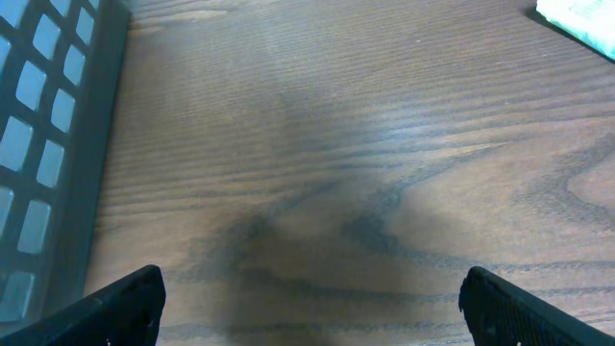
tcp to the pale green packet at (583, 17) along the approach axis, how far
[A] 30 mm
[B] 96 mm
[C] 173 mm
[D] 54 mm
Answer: [C] 173 mm
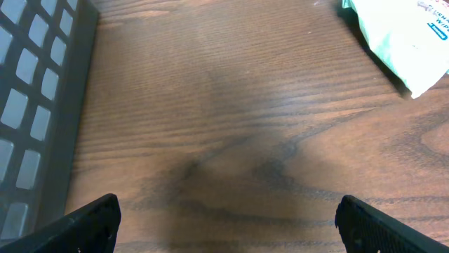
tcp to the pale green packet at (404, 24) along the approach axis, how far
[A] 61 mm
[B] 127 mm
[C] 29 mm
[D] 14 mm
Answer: [B] 127 mm
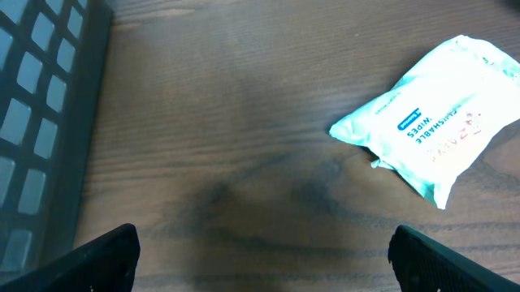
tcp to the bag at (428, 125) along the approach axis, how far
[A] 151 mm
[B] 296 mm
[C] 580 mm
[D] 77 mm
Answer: [D] 77 mm
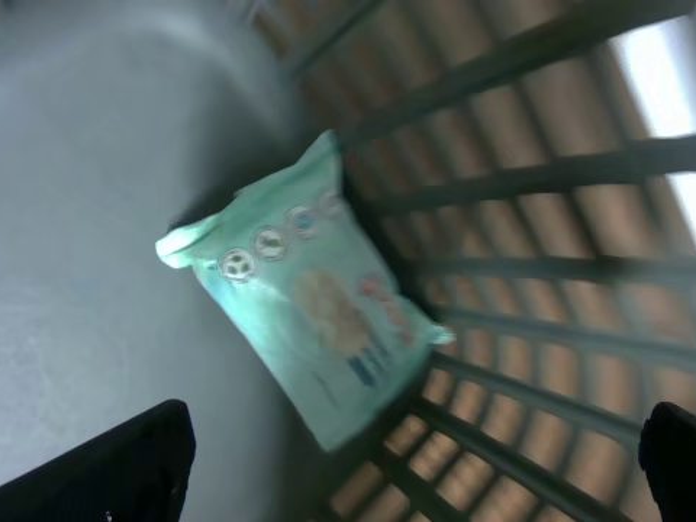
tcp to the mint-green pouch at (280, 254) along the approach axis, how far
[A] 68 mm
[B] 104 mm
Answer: [B] 104 mm
